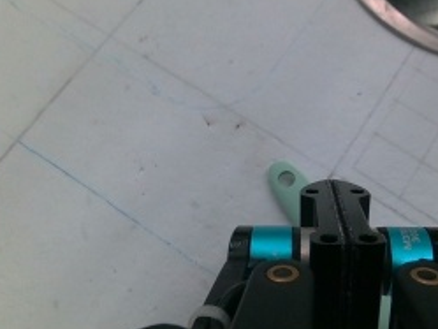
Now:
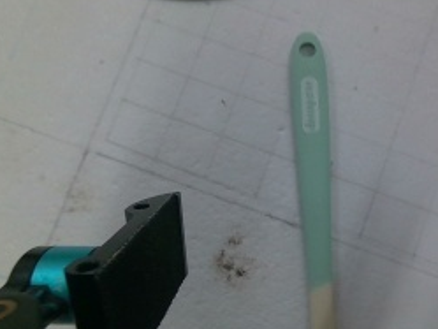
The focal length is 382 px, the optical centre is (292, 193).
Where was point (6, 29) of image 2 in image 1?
[272, 43]
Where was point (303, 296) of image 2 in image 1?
out of view
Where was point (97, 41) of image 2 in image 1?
[357, 74]
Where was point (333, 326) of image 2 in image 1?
out of view
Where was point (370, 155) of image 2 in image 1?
out of view
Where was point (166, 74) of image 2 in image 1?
[420, 120]
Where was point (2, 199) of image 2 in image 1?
[239, 201]
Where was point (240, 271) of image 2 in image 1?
out of view
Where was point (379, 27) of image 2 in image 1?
out of view
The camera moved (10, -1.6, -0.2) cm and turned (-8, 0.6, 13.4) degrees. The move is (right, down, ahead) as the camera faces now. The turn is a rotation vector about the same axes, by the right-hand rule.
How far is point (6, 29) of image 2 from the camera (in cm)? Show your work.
Same point in image 1: (272, 43)
Lens distortion: small
Without the rotation = (272, 43) rotated by (8, -0.6, -13.4) degrees = (223, -12)
Disparity in x = 223 - 6 = 217 px
Pixels from centre = 223 - 292 = -69 px
Depth = (focal length · move right - pixels from centre · move ahead) / disparity = (382 · 10 - (-69) · (-0.2)) / 217 = (3820 - 13.8) / 217 = 3806.2 / 217 = 17.5 cm
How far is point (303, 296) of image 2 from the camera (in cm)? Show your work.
Same point in image 1: out of view, so can't triangulate
Depth by eye ≈ 15.7 cm
